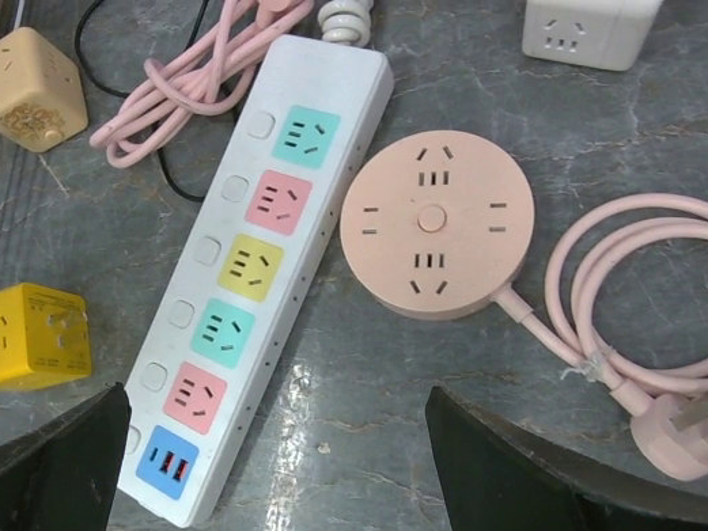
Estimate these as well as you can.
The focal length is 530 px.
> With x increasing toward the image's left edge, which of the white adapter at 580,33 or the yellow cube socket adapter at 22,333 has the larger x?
the yellow cube socket adapter
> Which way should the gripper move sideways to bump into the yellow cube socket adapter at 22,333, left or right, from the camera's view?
left
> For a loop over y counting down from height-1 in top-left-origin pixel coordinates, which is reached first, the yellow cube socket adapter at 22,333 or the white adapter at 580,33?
the yellow cube socket adapter
